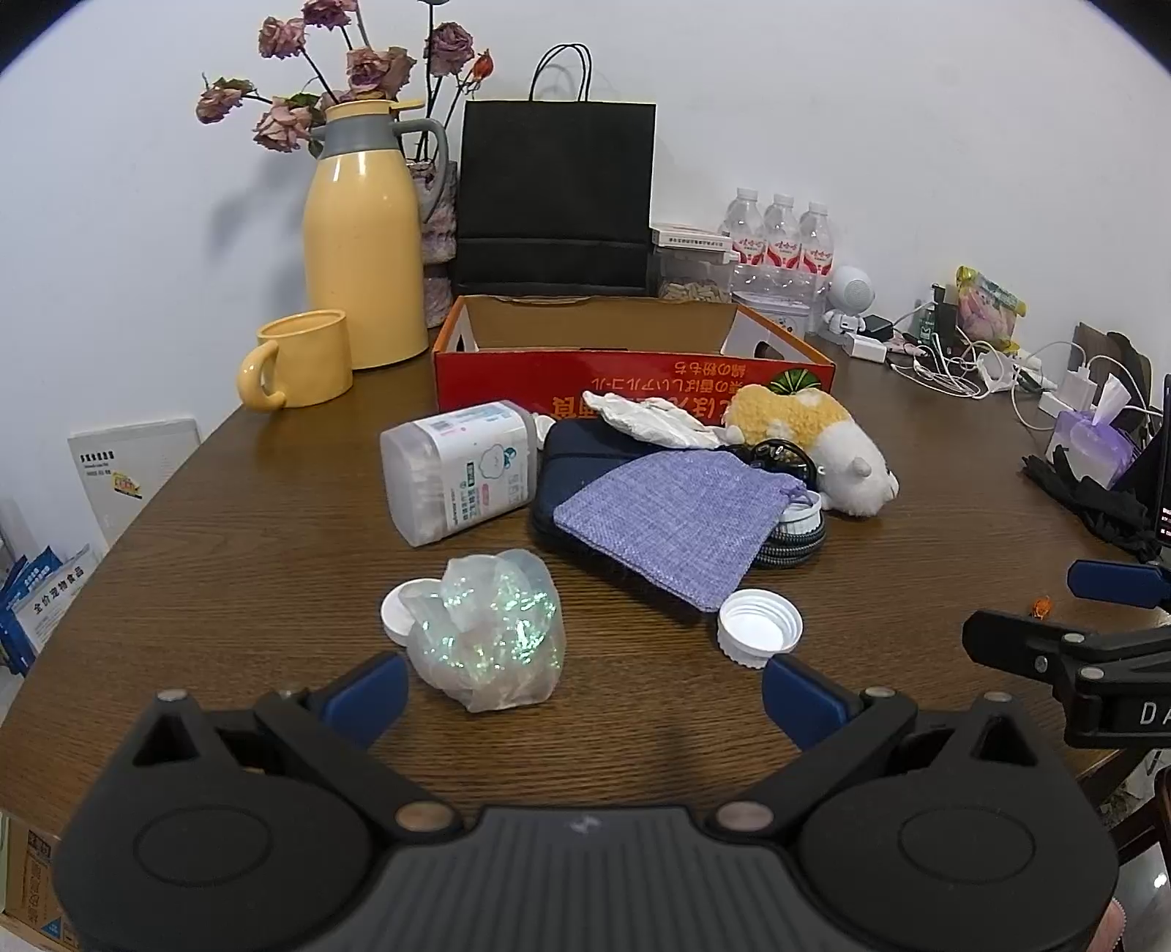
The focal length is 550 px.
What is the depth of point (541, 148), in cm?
57.8
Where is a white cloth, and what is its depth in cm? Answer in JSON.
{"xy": [652, 421], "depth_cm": 36.0}
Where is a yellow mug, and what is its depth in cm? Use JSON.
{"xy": [302, 355], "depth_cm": 44.5}
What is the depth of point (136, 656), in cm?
21.2
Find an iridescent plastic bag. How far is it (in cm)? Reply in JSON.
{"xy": [485, 642], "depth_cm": 18.8}
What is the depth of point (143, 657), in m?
0.21
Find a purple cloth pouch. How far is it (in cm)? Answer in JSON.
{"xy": [689, 520], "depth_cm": 29.8}
